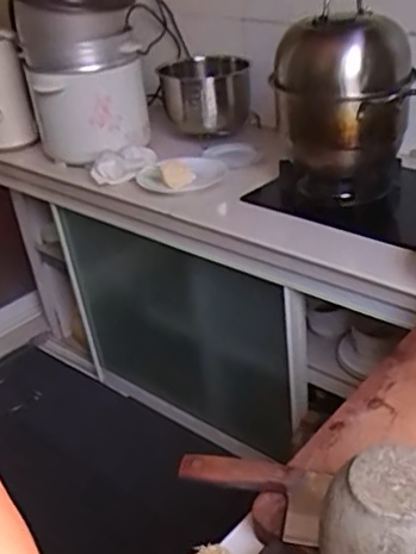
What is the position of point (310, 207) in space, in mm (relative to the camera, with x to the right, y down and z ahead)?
(218, -145, 1415)

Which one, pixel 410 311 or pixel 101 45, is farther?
pixel 101 45

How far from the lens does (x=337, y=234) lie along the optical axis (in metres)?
1.238

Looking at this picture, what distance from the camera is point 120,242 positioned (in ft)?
5.531

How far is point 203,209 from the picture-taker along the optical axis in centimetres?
147.2

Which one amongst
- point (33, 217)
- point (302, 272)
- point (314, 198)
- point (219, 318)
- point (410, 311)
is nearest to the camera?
point (410, 311)

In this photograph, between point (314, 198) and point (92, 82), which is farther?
point (92, 82)

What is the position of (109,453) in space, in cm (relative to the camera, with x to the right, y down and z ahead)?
(-28.0, 50.2, 188.3)

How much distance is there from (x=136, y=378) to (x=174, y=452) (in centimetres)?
24.9

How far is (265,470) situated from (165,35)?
5.086 feet

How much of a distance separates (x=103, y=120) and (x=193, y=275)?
0.420 m

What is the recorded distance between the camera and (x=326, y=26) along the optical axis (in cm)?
125.6

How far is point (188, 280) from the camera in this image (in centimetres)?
157.6

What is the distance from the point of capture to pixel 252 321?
1.463 metres

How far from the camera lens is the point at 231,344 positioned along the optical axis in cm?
156.5

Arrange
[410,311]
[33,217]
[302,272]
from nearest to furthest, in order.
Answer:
1. [410,311]
2. [302,272]
3. [33,217]

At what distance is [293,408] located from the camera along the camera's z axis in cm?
145.9

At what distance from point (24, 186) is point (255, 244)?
2.722 ft

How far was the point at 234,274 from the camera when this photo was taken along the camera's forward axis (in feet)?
4.681

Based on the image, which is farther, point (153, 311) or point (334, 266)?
point (153, 311)

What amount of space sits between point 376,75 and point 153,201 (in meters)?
0.547

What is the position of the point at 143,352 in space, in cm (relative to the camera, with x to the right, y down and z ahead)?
(-17.6, 21.0, 185.1)

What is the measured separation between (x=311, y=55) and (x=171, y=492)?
1.148 m
